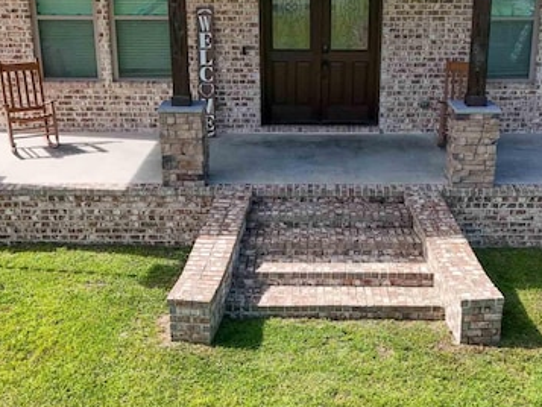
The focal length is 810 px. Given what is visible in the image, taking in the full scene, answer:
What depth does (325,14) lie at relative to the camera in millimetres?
9995

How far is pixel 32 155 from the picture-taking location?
9369 millimetres

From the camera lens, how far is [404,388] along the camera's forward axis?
5476mm

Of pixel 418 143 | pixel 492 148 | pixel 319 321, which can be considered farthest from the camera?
pixel 418 143

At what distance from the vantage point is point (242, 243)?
751cm

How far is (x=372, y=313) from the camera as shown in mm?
6516

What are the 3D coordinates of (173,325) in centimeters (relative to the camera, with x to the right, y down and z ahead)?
(-73, 92, 608)

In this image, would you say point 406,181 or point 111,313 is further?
point 406,181

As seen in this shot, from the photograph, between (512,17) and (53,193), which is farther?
(512,17)

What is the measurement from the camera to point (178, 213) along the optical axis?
319 inches

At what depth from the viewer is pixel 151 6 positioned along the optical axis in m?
10.2

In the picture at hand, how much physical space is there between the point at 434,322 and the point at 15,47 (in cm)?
661

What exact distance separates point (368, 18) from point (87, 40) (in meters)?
3.52

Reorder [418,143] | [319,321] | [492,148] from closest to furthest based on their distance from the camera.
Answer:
[319,321], [492,148], [418,143]

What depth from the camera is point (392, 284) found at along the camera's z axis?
688cm

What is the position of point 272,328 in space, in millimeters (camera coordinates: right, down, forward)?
(13, 988, 6360)

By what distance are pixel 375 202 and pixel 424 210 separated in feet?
1.91

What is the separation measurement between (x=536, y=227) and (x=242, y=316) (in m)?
3.28

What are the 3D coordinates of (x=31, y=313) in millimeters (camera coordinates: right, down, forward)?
(-1940, 894, 6627)

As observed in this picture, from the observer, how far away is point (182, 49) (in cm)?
789

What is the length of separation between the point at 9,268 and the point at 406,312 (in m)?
3.68

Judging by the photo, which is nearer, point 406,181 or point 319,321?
point 319,321

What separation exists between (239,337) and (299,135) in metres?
4.40
